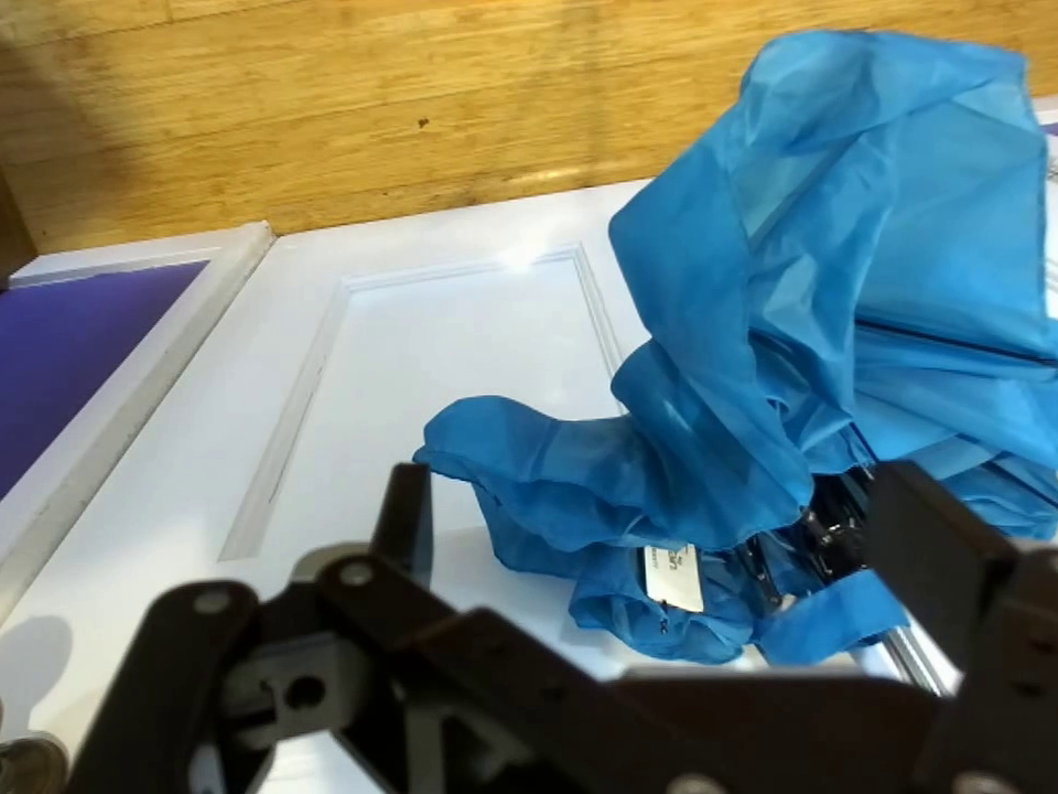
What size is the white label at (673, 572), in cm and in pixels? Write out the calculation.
True size ≈ 2.8 cm
Endpoints: (672, 550), (675, 606)
Size in the image = √((675 - 672)² + (606 - 550)²) = 56 px
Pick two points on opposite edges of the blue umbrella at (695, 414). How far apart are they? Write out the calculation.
True size ≈ 29.6 cm
Endpoints: (489, 534), (1046, 212)
Size in the image = √((1046 - 489)² + (534 - 212)²) = 643 px
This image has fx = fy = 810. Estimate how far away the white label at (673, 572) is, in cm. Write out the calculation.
Depth = focal length × true size / size in the image = 810 × 2.8 / 56 = 40.5 cm
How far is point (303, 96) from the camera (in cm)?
113.0
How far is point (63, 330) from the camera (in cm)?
95.3
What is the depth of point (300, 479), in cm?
61.2
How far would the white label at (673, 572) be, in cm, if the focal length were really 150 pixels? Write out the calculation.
Depth = focal length × true size / size in the image = 150 × 2.8 / 56 = 7.5 cm
